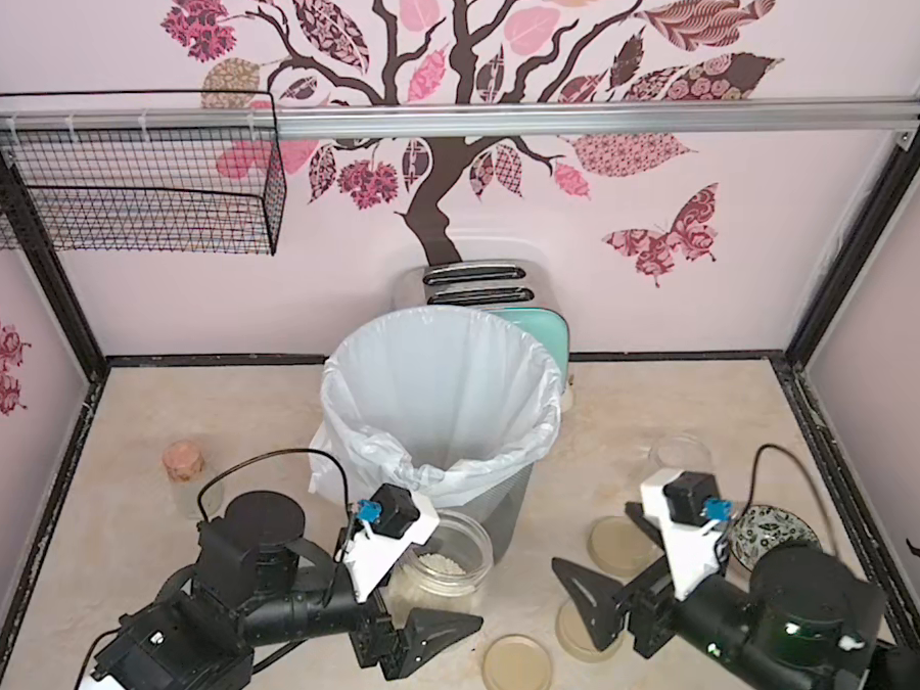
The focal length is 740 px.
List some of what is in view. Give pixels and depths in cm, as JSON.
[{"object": "small bottle with cork", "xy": [182, 459], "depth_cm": 96.7}, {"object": "mint green toaster", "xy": [521, 292], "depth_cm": 107.5}]
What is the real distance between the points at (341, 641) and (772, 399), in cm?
77.9
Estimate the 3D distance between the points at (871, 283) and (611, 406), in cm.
42.1
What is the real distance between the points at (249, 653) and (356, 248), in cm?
74.7
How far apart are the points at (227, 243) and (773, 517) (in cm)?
78.9
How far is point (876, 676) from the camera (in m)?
0.50
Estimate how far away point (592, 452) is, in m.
1.13
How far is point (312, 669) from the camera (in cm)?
91.3
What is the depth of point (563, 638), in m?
0.92
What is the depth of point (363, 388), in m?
0.92
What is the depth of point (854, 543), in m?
1.03
